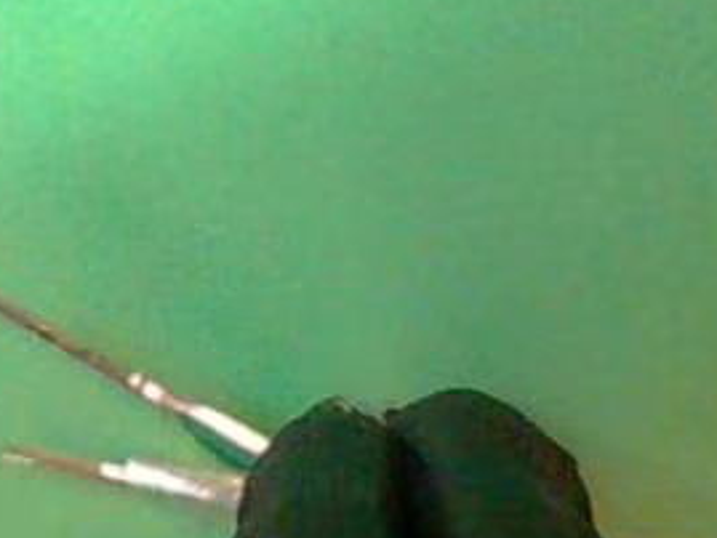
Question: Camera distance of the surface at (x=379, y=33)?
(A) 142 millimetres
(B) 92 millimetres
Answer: B

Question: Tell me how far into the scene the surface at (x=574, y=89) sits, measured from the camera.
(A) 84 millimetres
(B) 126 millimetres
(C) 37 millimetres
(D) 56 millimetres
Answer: A

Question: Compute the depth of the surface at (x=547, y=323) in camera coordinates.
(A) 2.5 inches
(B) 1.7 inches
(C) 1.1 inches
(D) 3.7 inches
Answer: D

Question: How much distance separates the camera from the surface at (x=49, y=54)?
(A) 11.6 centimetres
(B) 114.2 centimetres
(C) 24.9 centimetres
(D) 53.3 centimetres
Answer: A

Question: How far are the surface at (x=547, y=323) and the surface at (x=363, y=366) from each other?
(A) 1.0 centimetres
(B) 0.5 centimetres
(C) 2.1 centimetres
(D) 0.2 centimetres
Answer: C

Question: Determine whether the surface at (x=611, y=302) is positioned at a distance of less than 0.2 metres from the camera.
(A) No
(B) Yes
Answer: B

